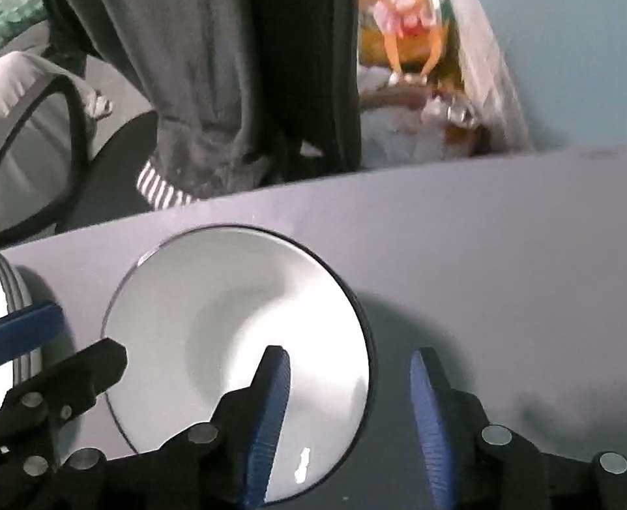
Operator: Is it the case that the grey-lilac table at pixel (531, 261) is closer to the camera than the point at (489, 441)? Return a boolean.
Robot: False
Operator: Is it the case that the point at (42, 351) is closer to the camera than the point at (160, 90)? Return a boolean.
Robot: True
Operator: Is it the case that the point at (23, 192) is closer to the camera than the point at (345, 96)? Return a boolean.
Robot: False
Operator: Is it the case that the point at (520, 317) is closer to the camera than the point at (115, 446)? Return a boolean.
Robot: True
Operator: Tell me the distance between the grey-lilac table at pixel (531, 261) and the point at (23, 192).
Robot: 111.8cm
